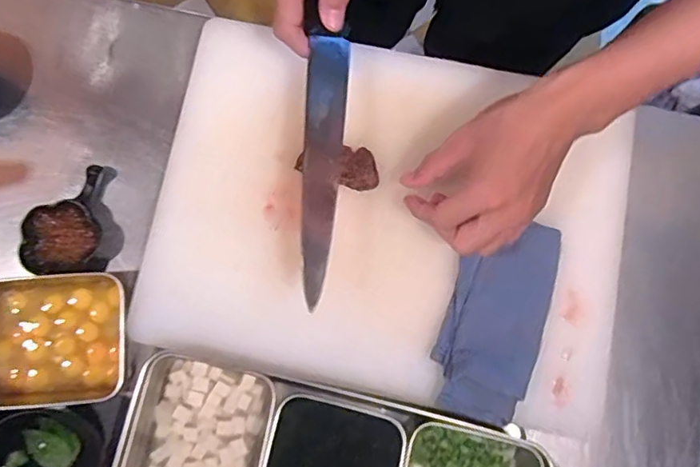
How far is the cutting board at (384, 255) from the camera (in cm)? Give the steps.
Opposite edges: (164, 175), (620, 274)
Actual size ~ 41.6 cm
Size in the image = sqrt((620 - 164)**2 + (274 - 175)**2) = 467 px
Focal length ~ 560 px
Depth = focal length * actual size / size in the image = 560 * 41.6 / 467 = 49.9 cm
